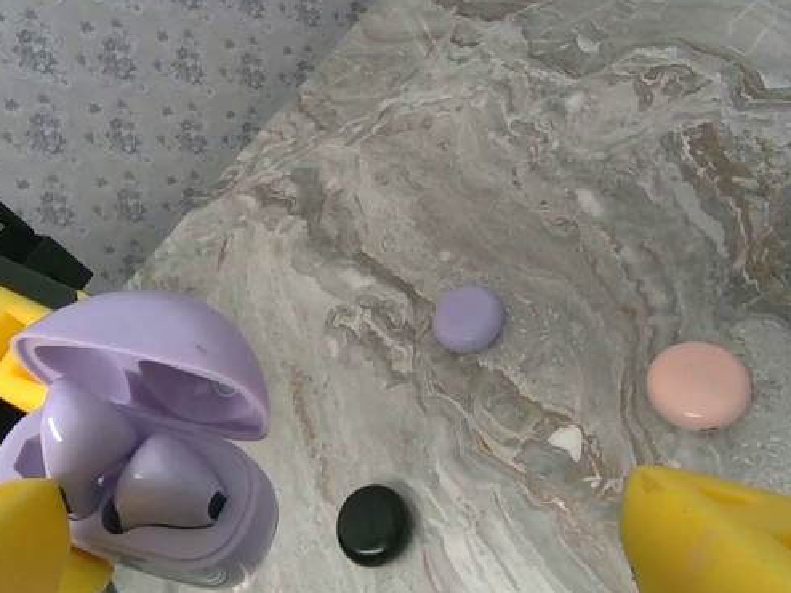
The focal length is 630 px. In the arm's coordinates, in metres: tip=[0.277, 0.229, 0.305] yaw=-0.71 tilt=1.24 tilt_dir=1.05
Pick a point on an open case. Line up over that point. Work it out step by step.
Open case: pixel (242, 534)
Spot straight below the gripper: below the picture
Error right in the picture ~ -0.023 m
Error up in the picture ~ 0.002 m
Picture right, in the arm's axes = (cos(yaw), sin(yaw)) = (cos(-0.71), sin(-0.71)) = (0.758, -0.652)
Picture up, in the arm's axes = (-sin(yaw), cos(yaw)) = (0.652, 0.758)
Move = error right * picture right + error up * picture up = -0.023 * (0.758, -0.652) + 0.002 * (0.652, 0.758) = (-0.016, 0.017) m
New position = tip + move = (0.277, 0.229) + (-0.016, 0.017) = (0.261, 0.246) m
Distance to move = sqrt((-0.016)**2 + 0.017**2) = 0.023 m
Lined up before the move (within 0.02 m)? 0.023 >= 0.02, so no
